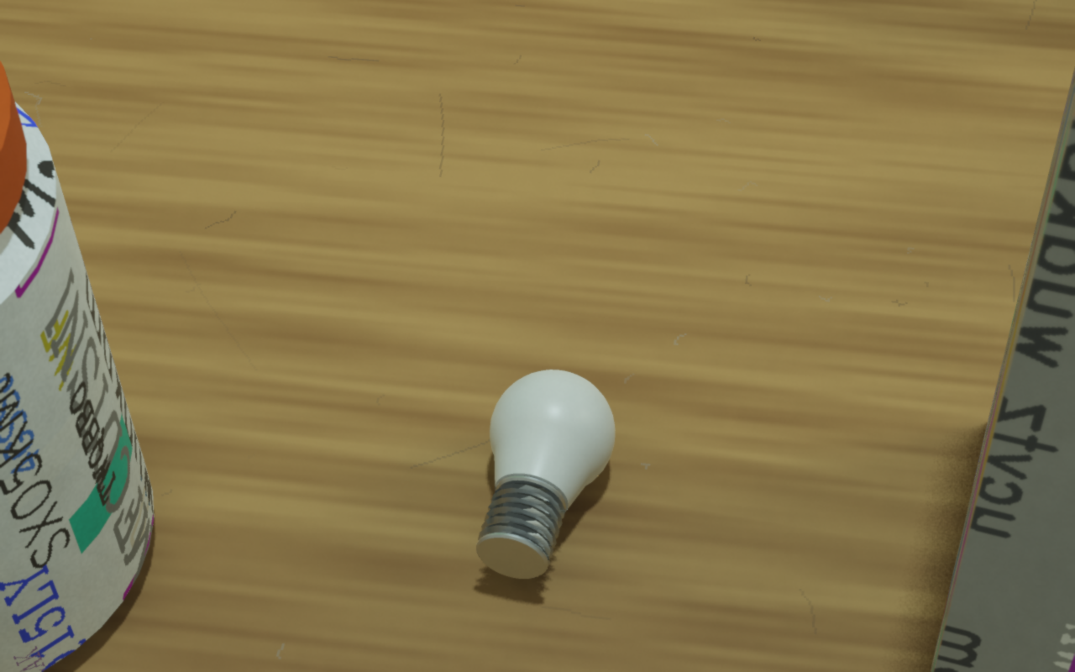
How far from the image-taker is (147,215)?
430 millimetres

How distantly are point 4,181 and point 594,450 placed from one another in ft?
0.410

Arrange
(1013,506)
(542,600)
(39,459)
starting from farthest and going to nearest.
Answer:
(542,600)
(39,459)
(1013,506)

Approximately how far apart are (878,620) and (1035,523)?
0.104m

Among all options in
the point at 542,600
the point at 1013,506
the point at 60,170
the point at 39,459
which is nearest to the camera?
the point at 1013,506

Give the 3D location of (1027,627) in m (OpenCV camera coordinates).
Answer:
(0.069, 0.041, 0.279)

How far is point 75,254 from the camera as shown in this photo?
1.043 feet

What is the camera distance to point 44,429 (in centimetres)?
31.6

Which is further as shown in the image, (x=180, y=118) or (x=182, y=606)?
(x=180, y=118)

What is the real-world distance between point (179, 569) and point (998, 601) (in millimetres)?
163

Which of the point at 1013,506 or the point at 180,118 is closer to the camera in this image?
the point at 1013,506

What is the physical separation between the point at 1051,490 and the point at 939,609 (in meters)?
0.112

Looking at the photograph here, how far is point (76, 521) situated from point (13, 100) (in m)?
0.077

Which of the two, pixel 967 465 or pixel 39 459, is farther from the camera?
pixel 967 465

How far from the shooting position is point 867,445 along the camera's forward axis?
38.6 centimetres

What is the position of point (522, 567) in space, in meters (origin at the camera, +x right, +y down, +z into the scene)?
(-0.003, 0.042, 0.358)

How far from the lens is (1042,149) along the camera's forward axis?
0.436m

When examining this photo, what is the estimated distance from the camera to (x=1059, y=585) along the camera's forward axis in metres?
0.269

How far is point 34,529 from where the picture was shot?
0.326m

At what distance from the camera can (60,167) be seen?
0.440m

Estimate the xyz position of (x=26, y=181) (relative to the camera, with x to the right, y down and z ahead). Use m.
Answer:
(-0.078, -0.024, 0.303)

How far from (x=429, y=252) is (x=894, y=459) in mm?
108

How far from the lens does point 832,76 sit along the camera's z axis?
45.2cm
